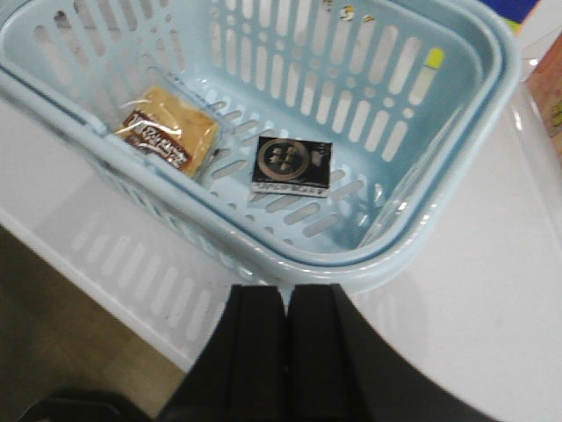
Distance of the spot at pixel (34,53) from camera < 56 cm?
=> yes
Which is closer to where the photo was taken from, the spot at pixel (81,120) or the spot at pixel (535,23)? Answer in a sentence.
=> Checking the spot at pixel (81,120) against the spot at pixel (535,23), the one with less depth is the spot at pixel (81,120).
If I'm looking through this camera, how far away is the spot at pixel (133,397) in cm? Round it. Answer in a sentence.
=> The distance between the lens and the spot at pixel (133,397) is 104 cm.
